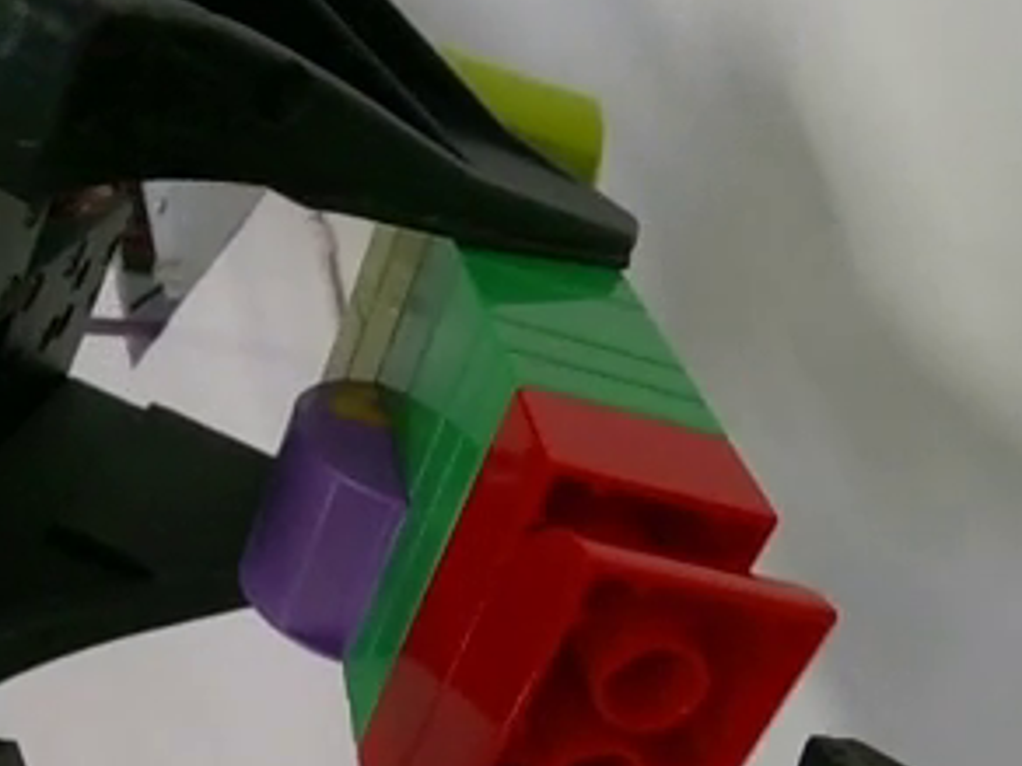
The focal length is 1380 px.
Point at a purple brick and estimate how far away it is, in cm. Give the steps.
Location: (330, 515)
Endpoints: (290, 633), (375, 385)
Span in the image = √((375 - 290)² + (633 - 385)²) = 262 px
True span ≈ 4.3 cm
Distance = focal length · true span / span in the image = 1380 · 4.3 / 262 = 22.6 cm
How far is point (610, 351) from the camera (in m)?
0.194
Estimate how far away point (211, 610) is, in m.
0.234
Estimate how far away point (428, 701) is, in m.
0.182
